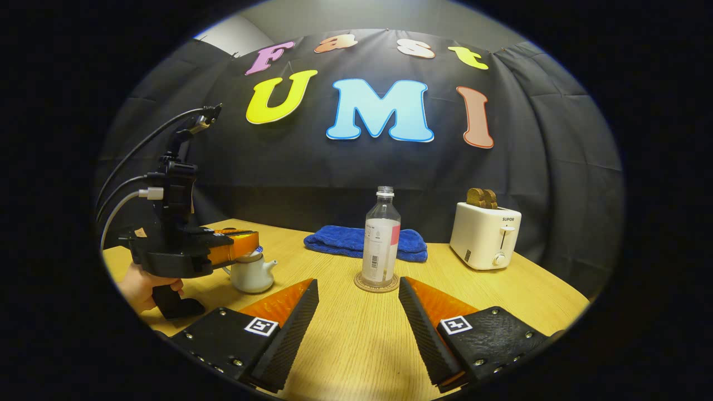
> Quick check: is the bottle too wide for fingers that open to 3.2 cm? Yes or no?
Yes.
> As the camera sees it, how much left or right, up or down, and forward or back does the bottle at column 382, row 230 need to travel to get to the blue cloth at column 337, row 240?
Left by 8.8 cm, down by 5.9 cm and forward by 18.0 cm.
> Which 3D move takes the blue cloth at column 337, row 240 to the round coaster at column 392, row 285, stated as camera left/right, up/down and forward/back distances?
Right by 11.3 cm, down by 6.1 cm and back by 16.0 cm.
